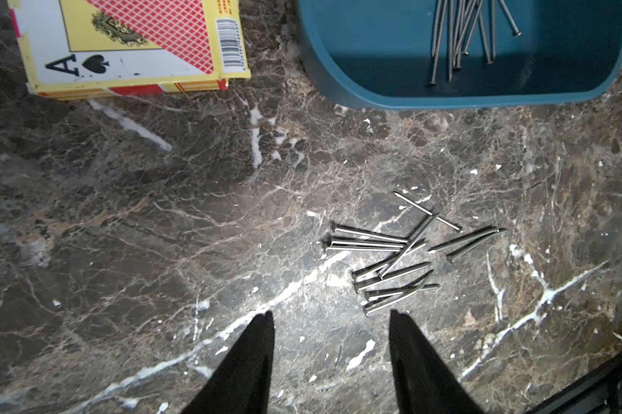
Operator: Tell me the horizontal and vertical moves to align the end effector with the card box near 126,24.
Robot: 11.2 centimetres left and 9.7 centimetres up
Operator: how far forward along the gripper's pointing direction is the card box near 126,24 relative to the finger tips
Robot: approx. 9.7 centimetres
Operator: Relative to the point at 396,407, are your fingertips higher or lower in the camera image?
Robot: higher
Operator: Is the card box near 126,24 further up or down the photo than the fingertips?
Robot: up
